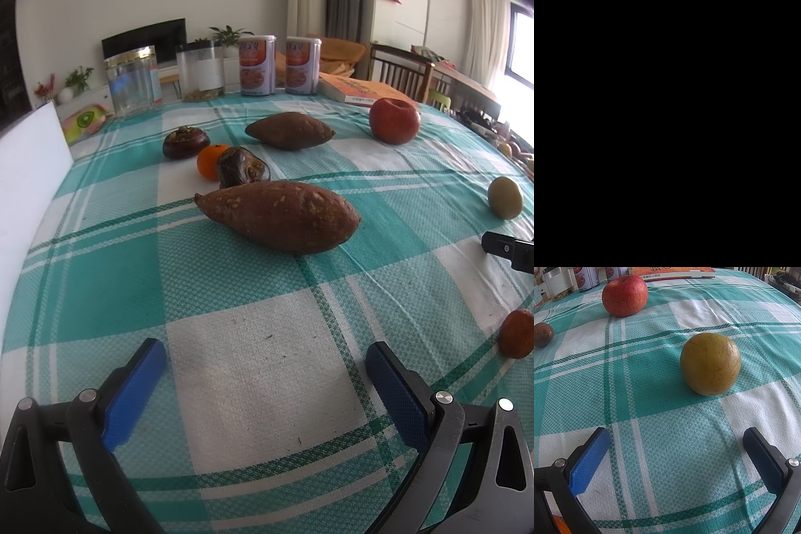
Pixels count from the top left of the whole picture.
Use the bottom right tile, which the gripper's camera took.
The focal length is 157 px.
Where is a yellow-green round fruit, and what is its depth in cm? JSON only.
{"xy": [710, 364], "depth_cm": 10.2}
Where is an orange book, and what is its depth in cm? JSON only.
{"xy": [670, 269], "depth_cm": 30.5}
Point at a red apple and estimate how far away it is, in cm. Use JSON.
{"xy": [624, 295], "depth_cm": 17.2}
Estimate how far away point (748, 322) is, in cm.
19.9
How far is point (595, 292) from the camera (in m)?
0.296
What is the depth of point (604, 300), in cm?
18.1
